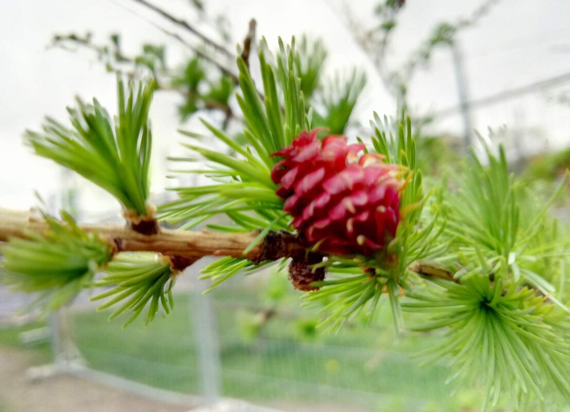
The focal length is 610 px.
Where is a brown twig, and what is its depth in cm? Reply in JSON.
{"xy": [248, 42], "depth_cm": 14.4}
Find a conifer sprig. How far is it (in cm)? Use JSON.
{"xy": [251, 160], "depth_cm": 10.5}
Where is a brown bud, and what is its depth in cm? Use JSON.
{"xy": [305, 272], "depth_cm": 10.8}
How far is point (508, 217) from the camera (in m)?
0.139
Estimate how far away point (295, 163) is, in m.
0.103
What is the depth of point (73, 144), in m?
0.093
